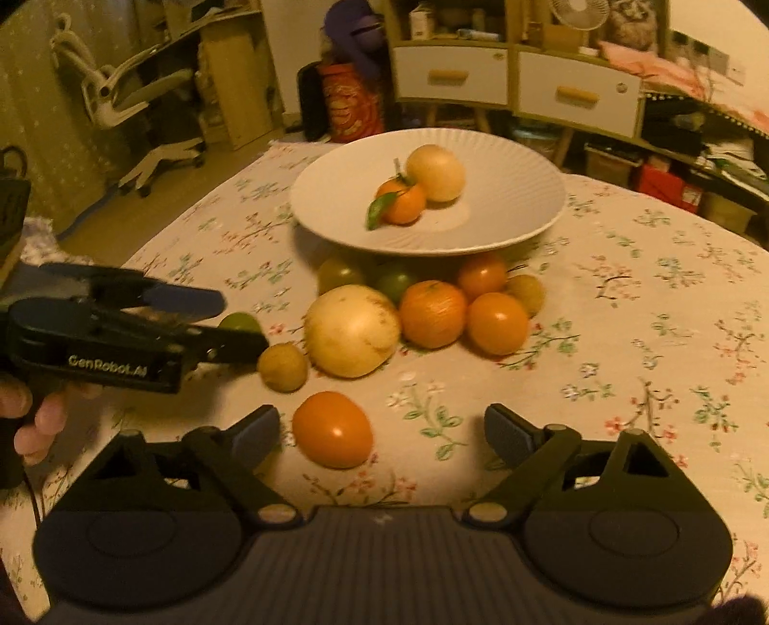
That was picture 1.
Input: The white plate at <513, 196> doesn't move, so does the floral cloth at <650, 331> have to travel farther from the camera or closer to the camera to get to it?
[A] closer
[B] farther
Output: B
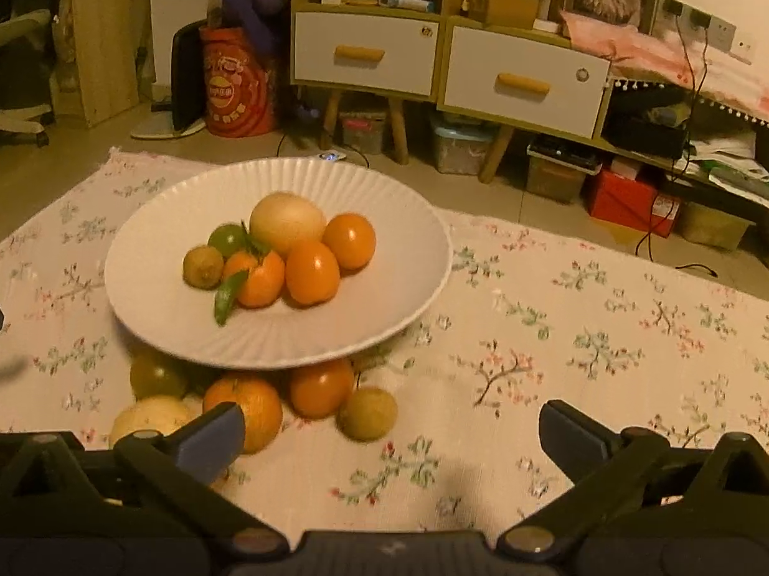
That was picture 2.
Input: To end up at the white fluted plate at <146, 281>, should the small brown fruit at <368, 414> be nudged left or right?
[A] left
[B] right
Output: A
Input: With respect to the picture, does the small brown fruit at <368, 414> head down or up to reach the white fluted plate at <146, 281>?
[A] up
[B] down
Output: A
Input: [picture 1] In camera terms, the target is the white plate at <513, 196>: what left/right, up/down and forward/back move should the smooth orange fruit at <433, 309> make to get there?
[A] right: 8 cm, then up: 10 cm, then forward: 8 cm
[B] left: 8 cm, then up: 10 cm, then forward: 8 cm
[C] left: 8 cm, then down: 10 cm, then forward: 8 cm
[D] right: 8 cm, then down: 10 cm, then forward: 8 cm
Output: A
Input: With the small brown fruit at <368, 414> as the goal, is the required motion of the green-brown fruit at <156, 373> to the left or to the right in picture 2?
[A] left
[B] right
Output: B
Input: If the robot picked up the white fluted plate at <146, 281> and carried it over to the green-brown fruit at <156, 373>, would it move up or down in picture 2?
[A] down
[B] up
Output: A
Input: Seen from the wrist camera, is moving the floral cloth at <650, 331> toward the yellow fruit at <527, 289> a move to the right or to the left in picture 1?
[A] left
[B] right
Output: A
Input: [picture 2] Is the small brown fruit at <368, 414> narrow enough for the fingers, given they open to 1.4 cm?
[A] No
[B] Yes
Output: A
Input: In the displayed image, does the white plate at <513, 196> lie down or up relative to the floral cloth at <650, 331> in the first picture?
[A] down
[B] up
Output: B
